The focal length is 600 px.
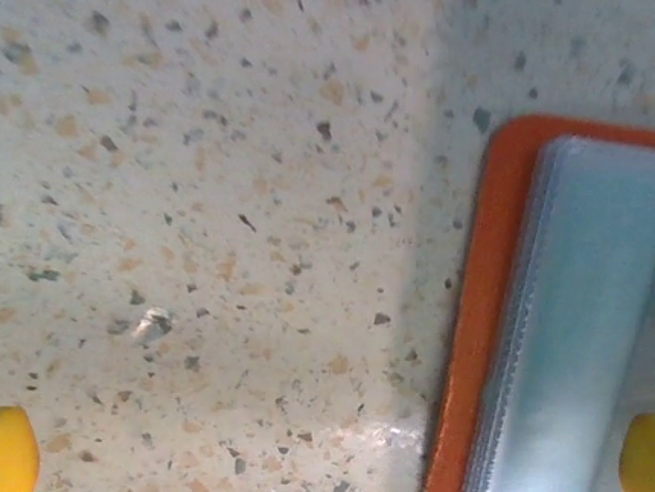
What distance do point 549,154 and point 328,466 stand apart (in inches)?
2.79

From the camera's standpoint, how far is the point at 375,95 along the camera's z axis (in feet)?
0.334

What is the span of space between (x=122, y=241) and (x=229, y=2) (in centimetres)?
4.5

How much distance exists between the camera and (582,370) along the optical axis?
10.9cm

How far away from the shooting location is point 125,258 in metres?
0.104

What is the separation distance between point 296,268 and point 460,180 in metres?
0.033

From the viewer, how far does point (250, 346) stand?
0.109 m

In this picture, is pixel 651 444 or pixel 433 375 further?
pixel 433 375

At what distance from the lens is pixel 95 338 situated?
0.106 meters

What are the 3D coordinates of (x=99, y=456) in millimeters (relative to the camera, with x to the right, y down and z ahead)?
(-42, 39, 111)

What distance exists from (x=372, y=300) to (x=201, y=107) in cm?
4.6

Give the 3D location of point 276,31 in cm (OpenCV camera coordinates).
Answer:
(-0.9, -3.6, 9.8)

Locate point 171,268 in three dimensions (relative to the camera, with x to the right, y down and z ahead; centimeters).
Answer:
(-2.8, 0.4, 10.5)

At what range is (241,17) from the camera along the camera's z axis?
9.7 cm

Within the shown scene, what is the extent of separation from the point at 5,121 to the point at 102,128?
1.6 cm

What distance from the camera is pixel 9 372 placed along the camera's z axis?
10.6 centimetres

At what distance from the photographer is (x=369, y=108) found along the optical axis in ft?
0.335

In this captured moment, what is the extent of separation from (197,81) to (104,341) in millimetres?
49

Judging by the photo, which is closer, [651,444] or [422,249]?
[651,444]

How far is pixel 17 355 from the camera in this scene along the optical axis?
10.5 cm
